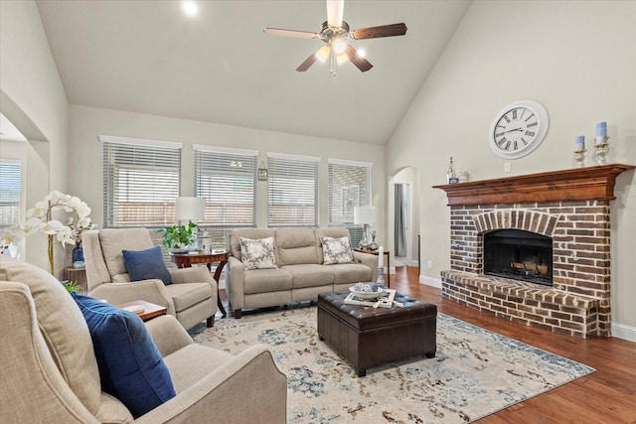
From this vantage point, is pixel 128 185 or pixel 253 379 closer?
pixel 253 379

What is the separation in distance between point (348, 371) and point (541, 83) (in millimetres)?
3961

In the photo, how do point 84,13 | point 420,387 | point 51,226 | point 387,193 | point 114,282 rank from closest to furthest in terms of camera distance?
point 51,226 → point 420,387 → point 114,282 → point 84,13 → point 387,193

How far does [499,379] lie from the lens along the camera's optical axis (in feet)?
7.53

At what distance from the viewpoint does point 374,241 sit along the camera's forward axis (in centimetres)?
574

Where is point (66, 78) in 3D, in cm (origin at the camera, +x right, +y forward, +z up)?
(-322, 404, 170)

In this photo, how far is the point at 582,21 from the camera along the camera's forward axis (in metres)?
3.43

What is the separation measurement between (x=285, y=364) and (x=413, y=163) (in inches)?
172

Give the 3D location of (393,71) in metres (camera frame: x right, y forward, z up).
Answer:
(1.20, 5.07, 2.25)

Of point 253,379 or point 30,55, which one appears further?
point 30,55

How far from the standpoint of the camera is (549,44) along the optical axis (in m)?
3.73

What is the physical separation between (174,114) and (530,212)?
5094 millimetres

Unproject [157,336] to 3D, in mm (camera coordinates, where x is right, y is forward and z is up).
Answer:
(-856, 1684, -663)

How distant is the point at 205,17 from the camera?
377 cm

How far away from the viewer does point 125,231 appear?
3.28 metres

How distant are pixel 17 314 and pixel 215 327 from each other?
2.85 meters

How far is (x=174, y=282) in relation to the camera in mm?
3270

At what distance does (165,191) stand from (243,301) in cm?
240

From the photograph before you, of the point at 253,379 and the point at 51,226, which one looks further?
the point at 51,226

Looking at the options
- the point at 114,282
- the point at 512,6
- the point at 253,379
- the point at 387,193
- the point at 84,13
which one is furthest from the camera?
the point at 387,193

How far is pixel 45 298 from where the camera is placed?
2.71ft

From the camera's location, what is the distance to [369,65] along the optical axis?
309 cm

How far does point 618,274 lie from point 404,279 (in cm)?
309
